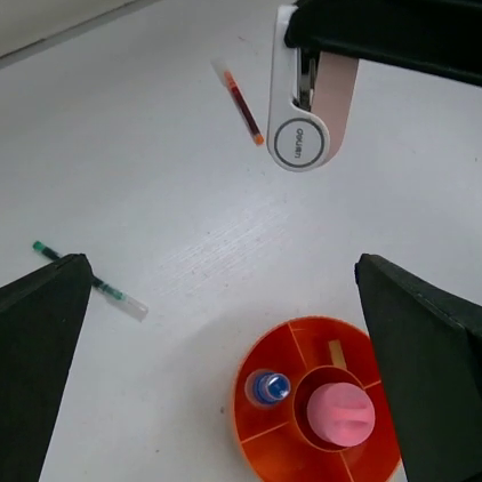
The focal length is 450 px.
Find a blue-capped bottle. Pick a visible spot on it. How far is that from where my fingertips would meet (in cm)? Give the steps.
Where the fingertips would meet: at (223, 263), depth ≈ 14.9 cm
Blue-capped bottle: at (266, 387), depth ≈ 31.1 cm
Ahead = object depth - fingertip depth = 31.1 - 14.9 = 16.2 cm
Right of the fingertips ≈ 2.4 cm
Down from the fingertips ≈ 10.5 cm
Straight-line distance = √(ahead² + right² + down²) = √(16.2² + 2.4² + 10.5²) = 19.5 cm
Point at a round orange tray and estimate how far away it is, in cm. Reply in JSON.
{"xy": [279, 444], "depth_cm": 35.4}
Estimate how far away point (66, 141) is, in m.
0.534
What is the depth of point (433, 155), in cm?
59.3
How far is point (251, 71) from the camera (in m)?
0.609
